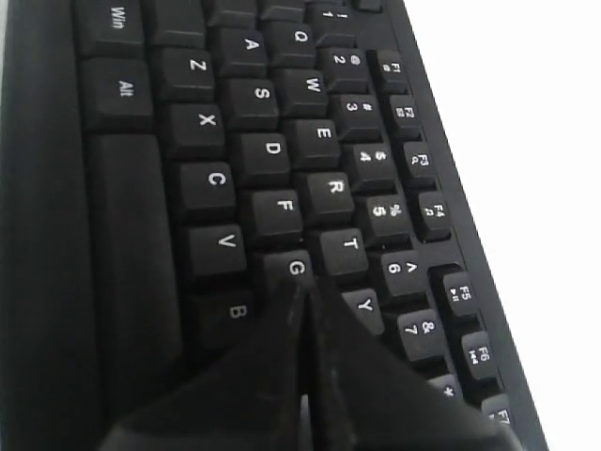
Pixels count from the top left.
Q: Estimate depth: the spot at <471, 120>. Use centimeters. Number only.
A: 21.8
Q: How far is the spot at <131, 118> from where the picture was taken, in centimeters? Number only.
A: 12.8
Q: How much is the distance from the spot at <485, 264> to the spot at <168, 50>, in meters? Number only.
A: 0.125
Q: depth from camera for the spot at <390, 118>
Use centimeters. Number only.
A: 16.5
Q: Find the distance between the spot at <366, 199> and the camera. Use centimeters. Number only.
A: 14.8
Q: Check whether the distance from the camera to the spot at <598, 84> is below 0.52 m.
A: Yes.
